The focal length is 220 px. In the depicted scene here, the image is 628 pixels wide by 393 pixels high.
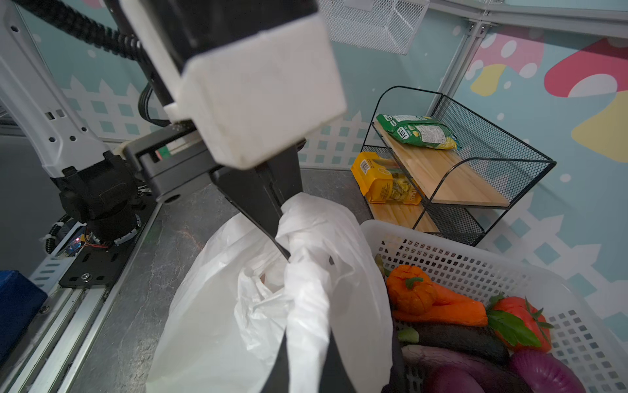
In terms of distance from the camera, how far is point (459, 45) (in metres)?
0.585

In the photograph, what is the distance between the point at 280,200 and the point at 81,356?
1.223 feet

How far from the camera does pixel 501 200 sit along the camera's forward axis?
0.381 m

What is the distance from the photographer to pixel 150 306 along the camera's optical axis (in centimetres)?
33.2

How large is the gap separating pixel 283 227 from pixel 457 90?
28.89 inches

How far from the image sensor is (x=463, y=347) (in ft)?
1.048

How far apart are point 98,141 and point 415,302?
502 millimetres

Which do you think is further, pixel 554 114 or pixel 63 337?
pixel 554 114

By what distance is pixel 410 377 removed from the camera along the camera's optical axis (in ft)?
1.016

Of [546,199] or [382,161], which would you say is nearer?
[546,199]

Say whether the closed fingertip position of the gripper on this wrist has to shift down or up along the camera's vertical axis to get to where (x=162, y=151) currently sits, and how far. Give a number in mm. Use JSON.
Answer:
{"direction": "up", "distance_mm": 66}

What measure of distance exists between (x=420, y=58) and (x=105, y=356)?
2.739 feet

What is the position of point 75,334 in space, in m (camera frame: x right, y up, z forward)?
(-0.315, -0.184, 0.296)

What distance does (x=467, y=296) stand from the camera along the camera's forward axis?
1.307ft

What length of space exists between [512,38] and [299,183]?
67.2 cm

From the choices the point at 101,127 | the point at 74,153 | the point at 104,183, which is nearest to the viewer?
the point at 74,153

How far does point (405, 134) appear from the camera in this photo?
476 mm

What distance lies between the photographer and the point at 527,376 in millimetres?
294

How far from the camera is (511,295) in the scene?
0.380 metres

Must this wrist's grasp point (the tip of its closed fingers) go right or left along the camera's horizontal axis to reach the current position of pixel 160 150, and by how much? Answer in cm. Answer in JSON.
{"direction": "left", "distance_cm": 6.8}

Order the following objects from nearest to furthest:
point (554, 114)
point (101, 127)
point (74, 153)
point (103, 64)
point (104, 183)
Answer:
point (74, 153) → point (104, 183) → point (554, 114) → point (103, 64) → point (101, 127)

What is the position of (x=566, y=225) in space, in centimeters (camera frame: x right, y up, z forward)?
(46.4, -6.4, 39.6)

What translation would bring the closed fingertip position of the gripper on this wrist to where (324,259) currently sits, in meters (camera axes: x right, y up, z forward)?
(0.008, 0.022, 0.000)

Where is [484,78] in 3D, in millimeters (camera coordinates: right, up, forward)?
(444, 259, 553)

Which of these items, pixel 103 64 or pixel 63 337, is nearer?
pixel 63 337

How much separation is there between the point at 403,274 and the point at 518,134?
0.409 m

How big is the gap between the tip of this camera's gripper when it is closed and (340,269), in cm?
2.3
